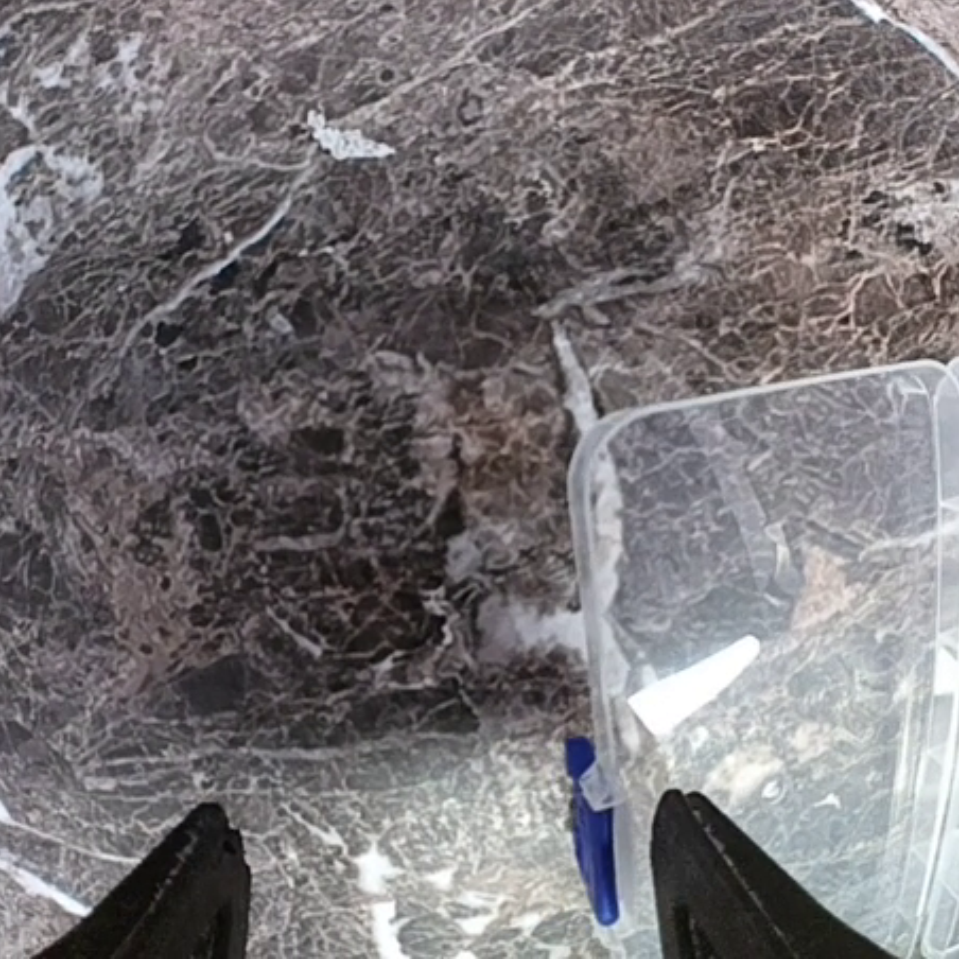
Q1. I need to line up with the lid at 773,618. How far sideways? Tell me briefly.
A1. Measured left/right from the fingertips, the lid at 773,618 sits 5.3 cm to the right.

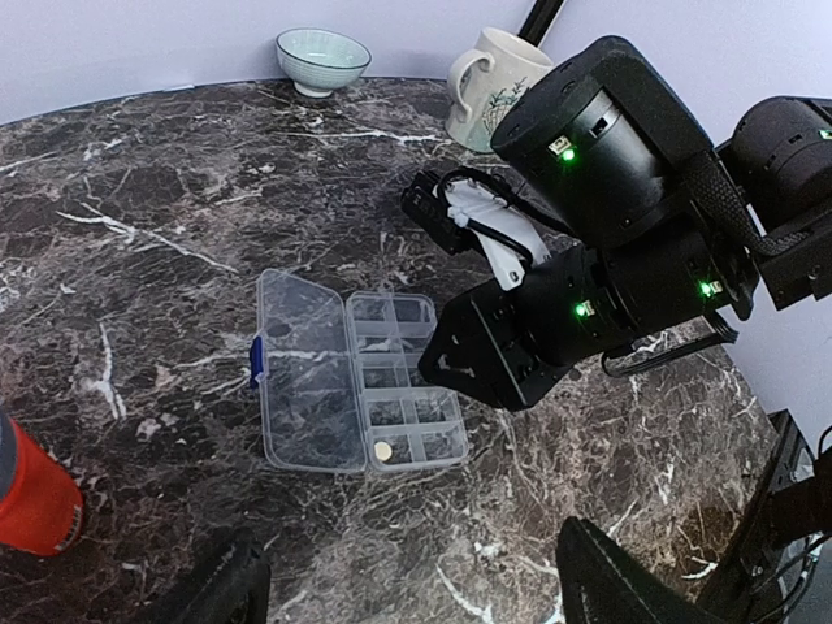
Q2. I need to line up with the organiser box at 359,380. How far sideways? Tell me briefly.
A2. Measured left/right from the fingertips, the organiser box at 359,380 sits 3.4 cm to the left.

